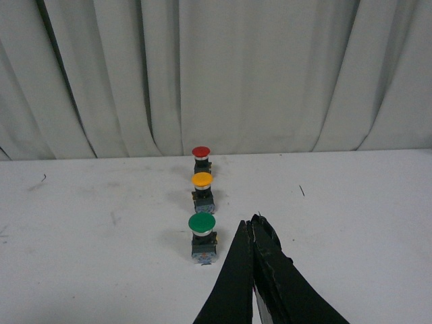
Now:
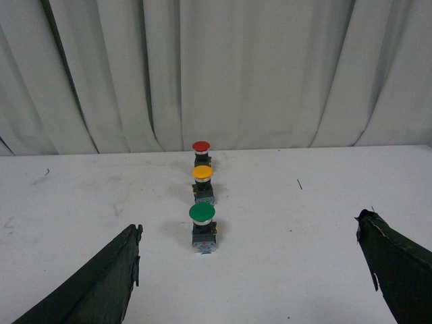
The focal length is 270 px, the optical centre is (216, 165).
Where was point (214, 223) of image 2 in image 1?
[215, 233]
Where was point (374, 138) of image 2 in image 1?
[377, 142]
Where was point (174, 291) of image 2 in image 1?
[173, 305]
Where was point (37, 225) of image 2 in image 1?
[32, 233]
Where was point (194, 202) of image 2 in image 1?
[194, 211]
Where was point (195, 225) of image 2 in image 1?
[195, 235]
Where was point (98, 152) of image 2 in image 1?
[96, 156]
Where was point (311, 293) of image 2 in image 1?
hidden
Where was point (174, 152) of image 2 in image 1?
[173, 156]
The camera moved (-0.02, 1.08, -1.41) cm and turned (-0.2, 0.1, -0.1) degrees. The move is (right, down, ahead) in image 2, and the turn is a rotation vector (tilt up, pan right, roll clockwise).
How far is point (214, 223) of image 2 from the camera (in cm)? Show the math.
Same point in image 1: (215, 233)
Lens distortion: small
Corrected for the turn = (215, 233) rotated by (0.2, -0.1, 0.1) degrees = (214, 232)
Disparity in y = 232 - 223 = 9 px, too small to triangulate
Estimated depth ~ 41.3 cm
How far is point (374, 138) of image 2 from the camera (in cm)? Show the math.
Same point in image 1: (377, 142)
Lens distortion: small
Corrected for the turn = (377, 142) rotated by (0.2, -0.1, 0.1) degrees = (376, 141)
Disparity in y = 141 - 138 = 3 px, too small to triangulate
Estimated depth ~ 67.8 cm
